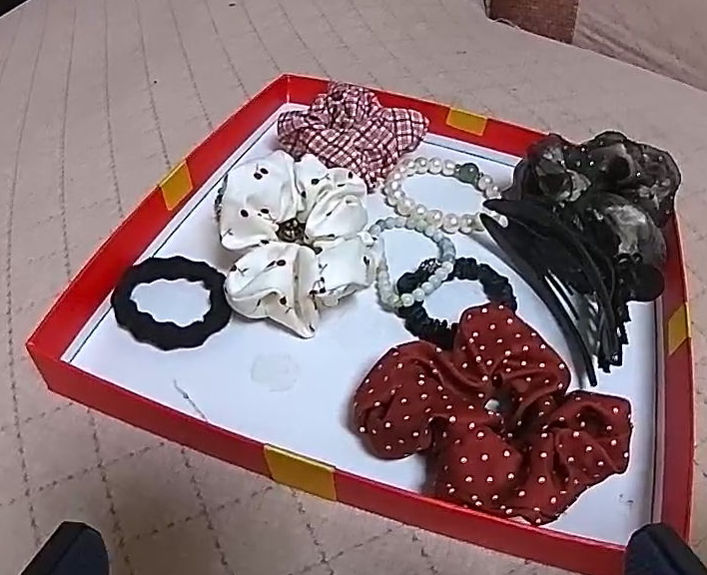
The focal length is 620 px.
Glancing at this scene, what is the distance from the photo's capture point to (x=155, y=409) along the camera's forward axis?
0.699 feet

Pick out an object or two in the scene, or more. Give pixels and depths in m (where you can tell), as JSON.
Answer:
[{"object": "black plastic hair comb", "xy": [568, 292], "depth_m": 0.276}, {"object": "white pearl bead bracelet", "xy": [438, 193]}, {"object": "dark sheer scrunchie", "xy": [603, 188], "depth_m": 0.310}, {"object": "black elastic hair tie", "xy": [171, 304]}, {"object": "white cherry-print scrunchie", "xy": [291, 243], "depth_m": 0.262}, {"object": "red-and-white checked scrunchie", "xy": [353, 133], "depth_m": 0.336}]

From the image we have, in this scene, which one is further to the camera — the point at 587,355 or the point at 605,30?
the point at 605,30

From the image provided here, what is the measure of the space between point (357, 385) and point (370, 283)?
0.045 m

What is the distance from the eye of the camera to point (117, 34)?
527mm

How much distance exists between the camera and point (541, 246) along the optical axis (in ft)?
0.956

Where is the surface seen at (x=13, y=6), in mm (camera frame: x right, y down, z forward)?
(-632, -542, 939)

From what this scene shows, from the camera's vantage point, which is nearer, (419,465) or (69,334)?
(419,465)

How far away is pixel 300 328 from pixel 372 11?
1.399ft

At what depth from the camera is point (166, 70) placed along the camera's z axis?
467 mm

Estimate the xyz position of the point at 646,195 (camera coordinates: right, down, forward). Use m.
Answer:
(0.158, -0.053, 0.306)

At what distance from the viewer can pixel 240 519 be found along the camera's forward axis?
0.206 m

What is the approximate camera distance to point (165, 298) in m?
0.275

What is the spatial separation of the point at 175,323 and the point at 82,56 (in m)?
0.372

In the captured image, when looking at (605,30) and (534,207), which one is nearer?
(534,207)

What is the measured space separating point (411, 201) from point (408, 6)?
1.181ft

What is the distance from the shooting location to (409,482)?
0.706 feet

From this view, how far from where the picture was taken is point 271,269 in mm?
246
